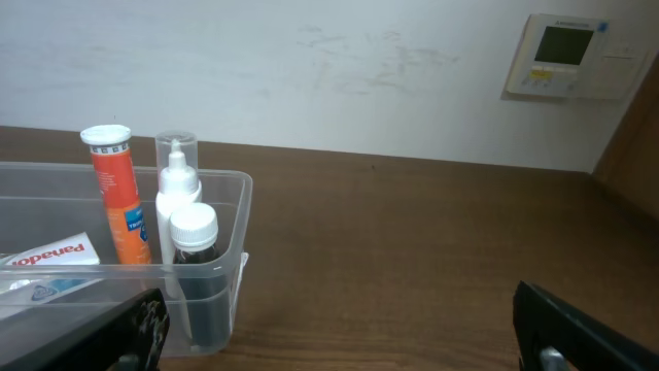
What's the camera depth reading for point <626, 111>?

59.0 cm

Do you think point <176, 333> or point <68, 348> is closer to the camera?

point <68, 348>

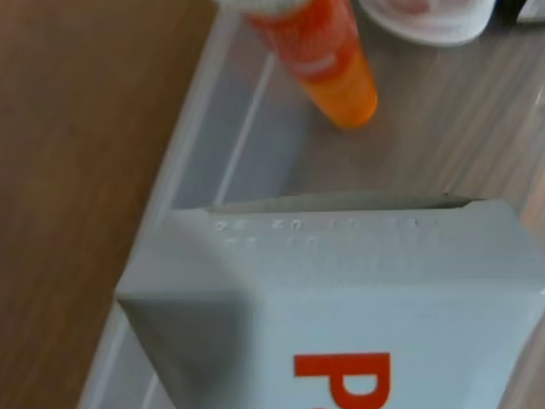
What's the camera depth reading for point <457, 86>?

21.2 cm

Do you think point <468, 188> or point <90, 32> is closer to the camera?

point <468, 188>

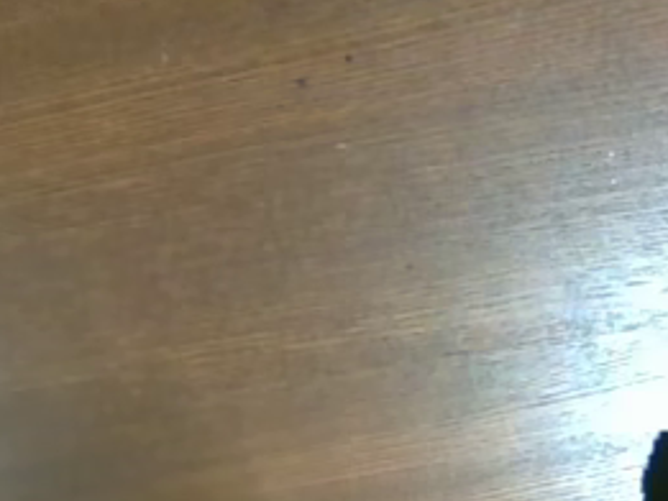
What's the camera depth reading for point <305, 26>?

28.5 cm

